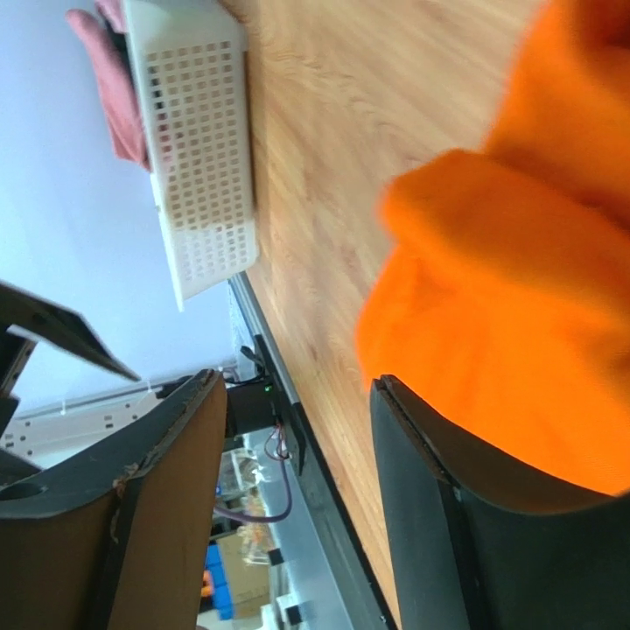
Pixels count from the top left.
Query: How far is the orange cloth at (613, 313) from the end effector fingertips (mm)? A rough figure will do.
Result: around 86 millimetres
